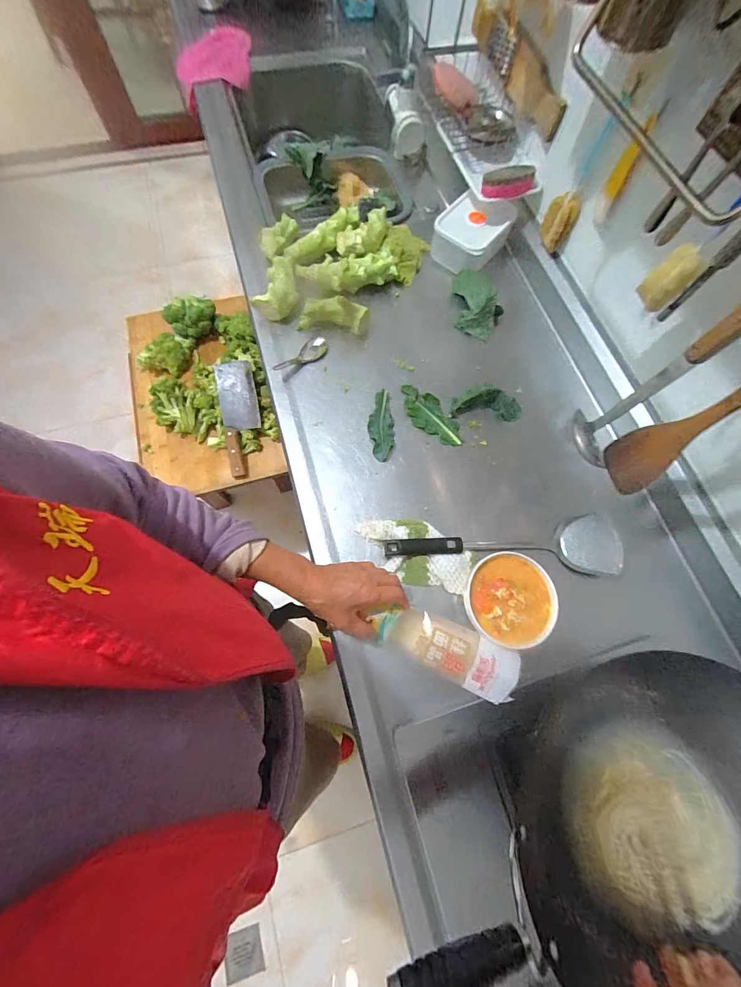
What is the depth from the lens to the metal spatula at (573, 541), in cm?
58.7
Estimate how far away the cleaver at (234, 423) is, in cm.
91.6
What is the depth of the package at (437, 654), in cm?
50.4
